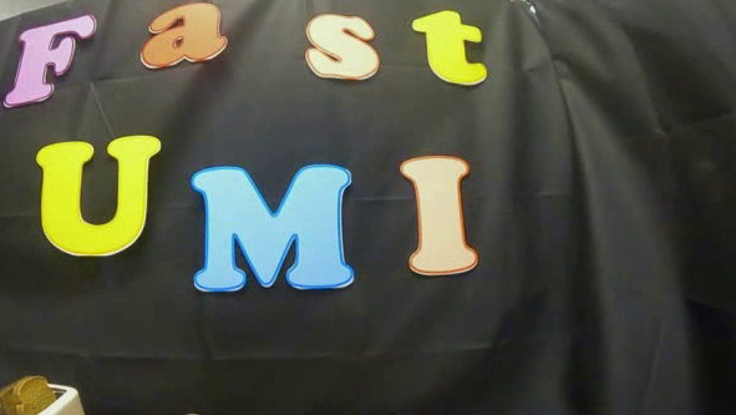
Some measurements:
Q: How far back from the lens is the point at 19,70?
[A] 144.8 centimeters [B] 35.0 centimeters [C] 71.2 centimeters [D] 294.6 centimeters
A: [C] 71.2 centimeters
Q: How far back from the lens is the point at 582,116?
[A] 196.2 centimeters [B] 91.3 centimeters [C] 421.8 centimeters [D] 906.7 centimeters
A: [B] 91.3 centimeters
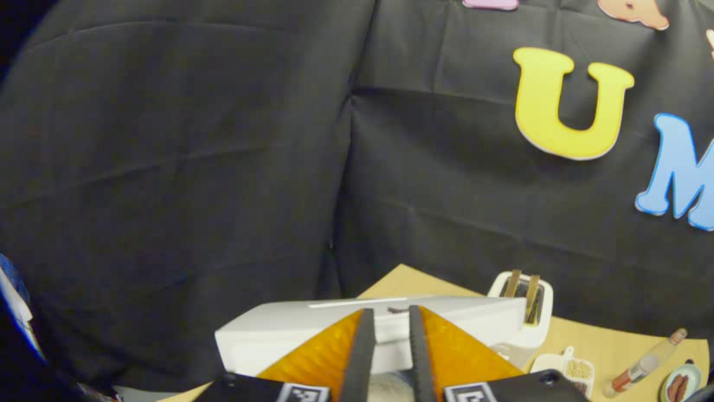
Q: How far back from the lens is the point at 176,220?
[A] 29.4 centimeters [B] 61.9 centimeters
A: [B] 61.9 centimeters
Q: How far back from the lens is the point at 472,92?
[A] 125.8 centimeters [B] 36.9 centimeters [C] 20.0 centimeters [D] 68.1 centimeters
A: [D] 68.1 centimeters
